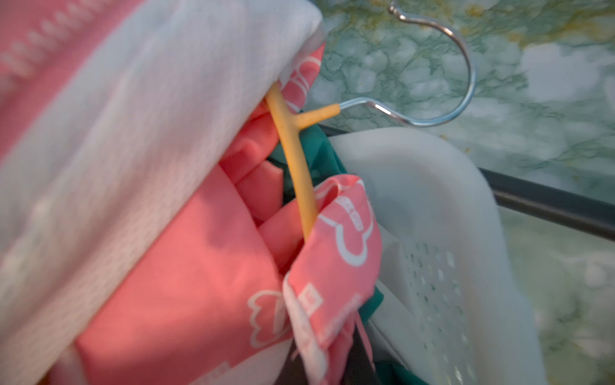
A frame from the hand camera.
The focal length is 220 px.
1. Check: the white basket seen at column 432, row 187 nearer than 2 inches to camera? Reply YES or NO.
NO
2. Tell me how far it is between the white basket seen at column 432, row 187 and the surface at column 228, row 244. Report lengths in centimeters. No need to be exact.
8 centimeters
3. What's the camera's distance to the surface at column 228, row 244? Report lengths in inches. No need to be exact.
3 inches
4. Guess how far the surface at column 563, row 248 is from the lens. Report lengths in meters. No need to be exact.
0.15 meters
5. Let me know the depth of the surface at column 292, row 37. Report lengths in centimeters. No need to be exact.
7 centimeters
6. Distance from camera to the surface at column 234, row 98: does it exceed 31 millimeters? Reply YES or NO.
YES
